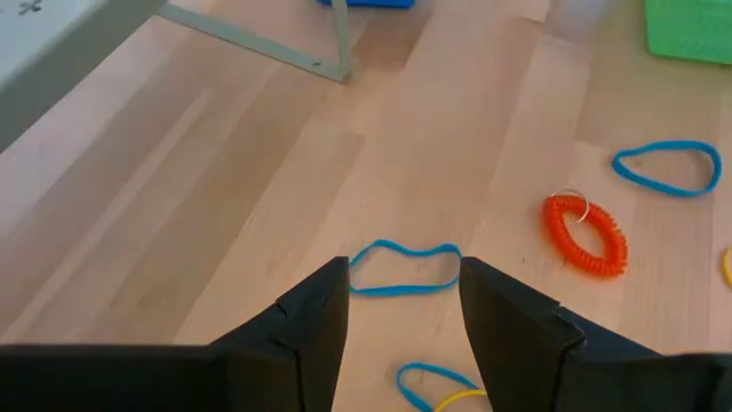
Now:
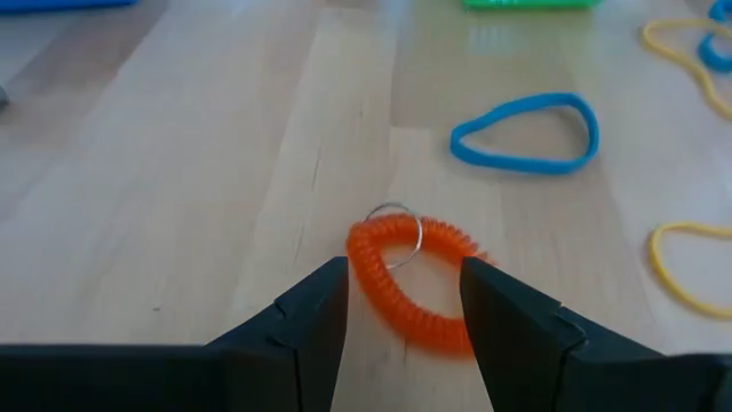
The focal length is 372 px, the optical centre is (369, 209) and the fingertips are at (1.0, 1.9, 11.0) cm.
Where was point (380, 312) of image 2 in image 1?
[556, 244]
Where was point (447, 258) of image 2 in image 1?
[598, 227]
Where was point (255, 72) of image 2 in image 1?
[490, 81]
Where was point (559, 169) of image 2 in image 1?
[682, 194]
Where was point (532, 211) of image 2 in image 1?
[654, 215]
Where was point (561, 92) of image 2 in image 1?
[702, 141]
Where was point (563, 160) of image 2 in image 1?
[686, 189]
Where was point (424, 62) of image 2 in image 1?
[608, 96]
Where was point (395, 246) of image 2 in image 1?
[570, 213]
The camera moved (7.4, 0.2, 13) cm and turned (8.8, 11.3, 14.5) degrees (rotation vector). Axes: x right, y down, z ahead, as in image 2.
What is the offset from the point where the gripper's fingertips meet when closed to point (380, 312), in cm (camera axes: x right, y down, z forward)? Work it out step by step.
In image 1: (556, 244)
Lens distortion: small
Without the rotation = (556, 244) rotated by (-8.8, -11.3, -14.5) degrees = (484, 261)
Parallax in x = 484 − 380 = 104 px
Pixels from centre = 484 − 369 = 115 px
Depth = (focal length × move right − pixels from centre × move ahead) / parallax = (372 × 7.4 − 115 × 13) / 104 = (2752.8 − 1495) / 104 = 1257.8 / 104 = 12.1 cm
Right of the camera = (x − centre x) × depth / focal length = (380 − 369) × 12.1 / 372 = 0.4 cm
Down from the camera = (y − centre y) × depth / focal length = (312 − 209) × 12.1 / 372 = 3.4 cm
Offset = (right, down, depth) − fingertips = (0.4, 3.4, 12.1) − (1.0, 1.9, 11.0) = (-0.6, 1.5, 1.1) cm
Between the fingers? maybe
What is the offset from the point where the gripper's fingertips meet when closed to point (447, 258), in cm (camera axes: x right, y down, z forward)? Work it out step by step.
In image 1: (598, 227)
Lens distortion: small
Without the rotation = (598, 227) rotated by (-8.8, -11.3, -14.5) degrees = (513, 236)
Parallax in x = 513 − 447 = 66 px
Pixels from centre = 513 − 369 = 144 px
Depth = (focal length × move right − pixels from centre × move ahead) / parallax = (372 × 7.4 − 144 × 13) / 66 = (2752.8 − 1872) / 66 = 880.8 / 66 = 13.3 cm
Right of the camera = (x − centre x) × depth / focal length = (447 − 369) × 13.3 / 372 = 2.8 cm
Down from the camera = (y − centre y) × depth / focal length = (258 − 209) × 13.3 / 372 = 1.8 cm
Offset = (right, down, depth) − fingertips = (2.8, 1.8, 13.3) − (1.0, 1.9, 11.0) = (1.8, -0.1, 2.3) cm
Between the fingers? no
